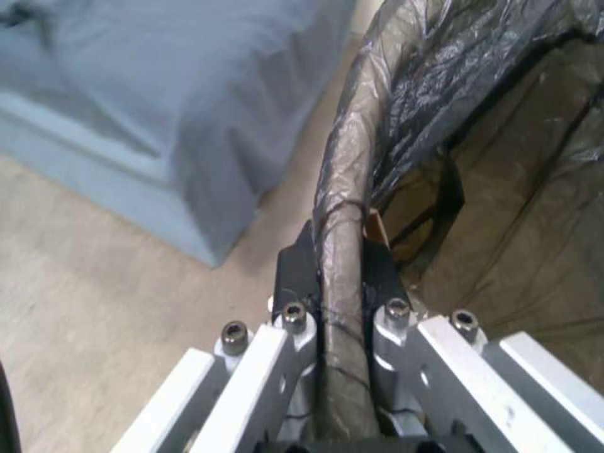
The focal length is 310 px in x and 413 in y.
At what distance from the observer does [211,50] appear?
37.5 cm

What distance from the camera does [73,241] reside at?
0.596 meters

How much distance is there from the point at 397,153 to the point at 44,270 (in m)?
0.661

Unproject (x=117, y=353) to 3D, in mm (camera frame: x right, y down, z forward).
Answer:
(-291, 143, 491)

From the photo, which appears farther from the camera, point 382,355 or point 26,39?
point 26,39

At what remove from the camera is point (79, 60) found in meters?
0.356

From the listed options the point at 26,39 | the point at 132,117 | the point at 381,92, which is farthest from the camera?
the point at 26,39

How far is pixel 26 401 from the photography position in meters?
0.450

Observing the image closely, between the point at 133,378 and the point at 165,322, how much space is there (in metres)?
0.082

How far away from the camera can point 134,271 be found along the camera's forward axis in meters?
0.567

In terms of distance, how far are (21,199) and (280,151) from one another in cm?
58.7

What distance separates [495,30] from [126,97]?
1.110 feet

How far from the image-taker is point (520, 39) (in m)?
0.147

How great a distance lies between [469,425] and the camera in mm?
70

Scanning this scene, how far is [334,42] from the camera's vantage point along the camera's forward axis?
2.120 feet

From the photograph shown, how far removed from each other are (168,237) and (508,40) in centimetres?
54.6

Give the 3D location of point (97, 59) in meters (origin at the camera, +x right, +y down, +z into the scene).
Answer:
(-0.236, -0.152, 0.356)

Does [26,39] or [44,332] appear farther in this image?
[44,332]

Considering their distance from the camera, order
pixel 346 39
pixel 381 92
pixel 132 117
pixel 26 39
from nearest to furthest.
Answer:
1. pixel 381 92
2. pixel 132 117
3. pixel 26 39
4. pixel 346 39

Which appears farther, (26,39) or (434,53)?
(26,39)

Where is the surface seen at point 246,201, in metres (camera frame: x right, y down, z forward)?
(-0.077, -0.035, 0.444)

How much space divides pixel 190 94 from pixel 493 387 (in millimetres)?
345

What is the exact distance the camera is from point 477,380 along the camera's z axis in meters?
0.071
